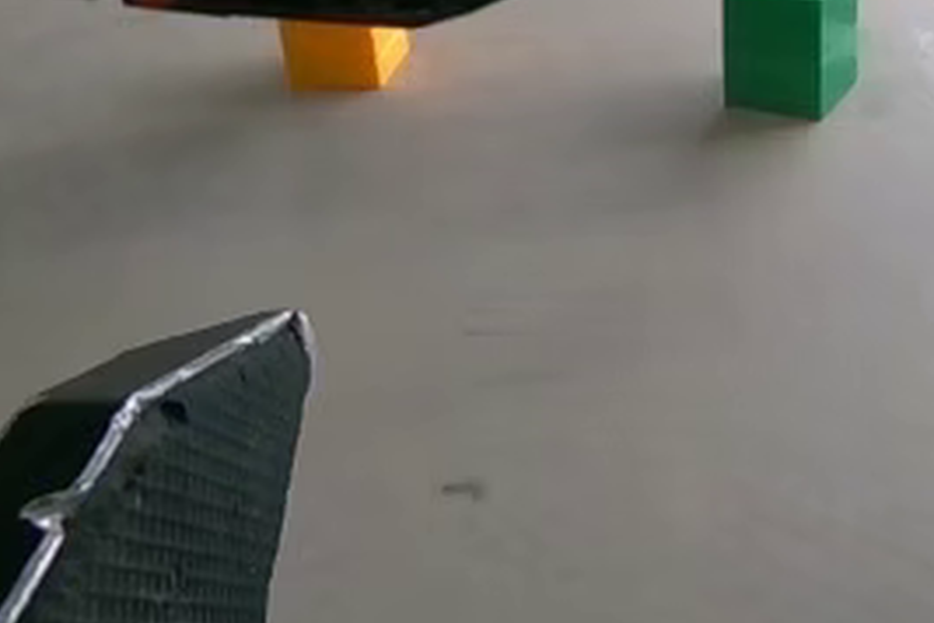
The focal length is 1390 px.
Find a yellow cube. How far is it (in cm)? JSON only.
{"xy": [327, 57], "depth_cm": 42.2}
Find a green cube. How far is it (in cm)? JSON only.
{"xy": [792, 5], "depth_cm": 37.8}
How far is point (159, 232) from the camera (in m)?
0.357
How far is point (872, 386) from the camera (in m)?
0.284
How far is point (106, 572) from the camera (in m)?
0.071
